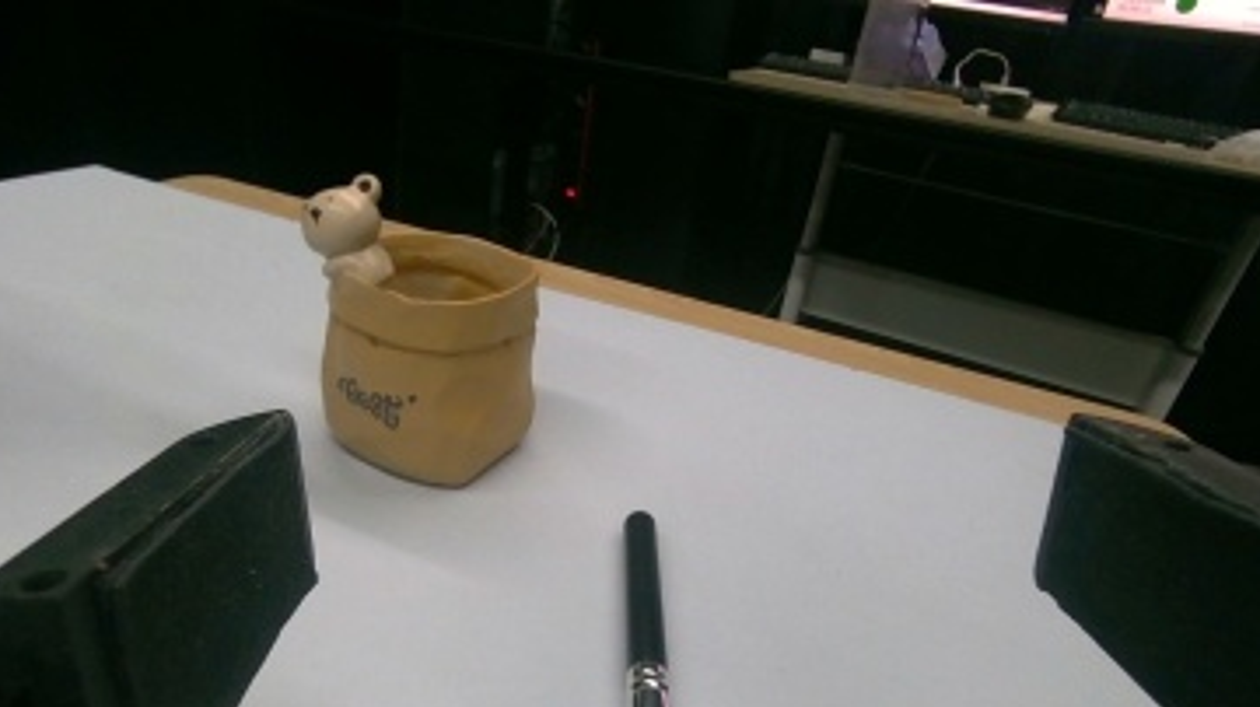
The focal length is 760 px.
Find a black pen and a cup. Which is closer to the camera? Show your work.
Black pen: pixel (642, 645), depth ~ 21.9 cm
Cup: pixel (428, 362), depth ~ 26.3 cm
Comparison: 21.9 < 26.3
Closer to the camera: black pen
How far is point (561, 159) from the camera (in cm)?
199.6
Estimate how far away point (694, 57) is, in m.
1.54
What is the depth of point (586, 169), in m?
1.97
